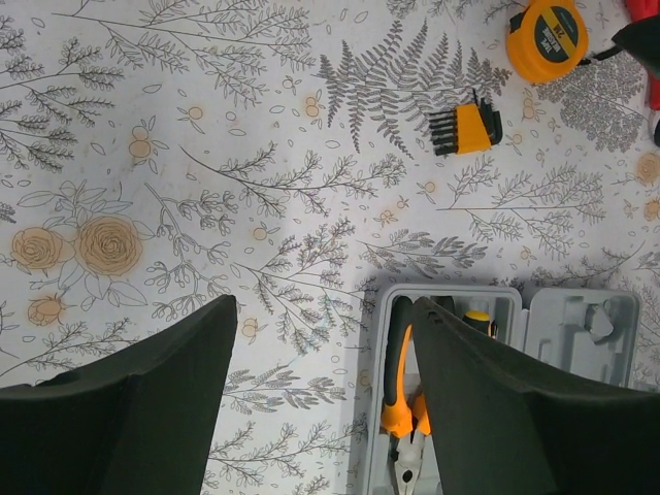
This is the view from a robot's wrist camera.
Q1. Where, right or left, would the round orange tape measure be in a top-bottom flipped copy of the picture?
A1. Right.

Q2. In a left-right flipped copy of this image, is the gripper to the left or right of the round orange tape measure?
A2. Right.

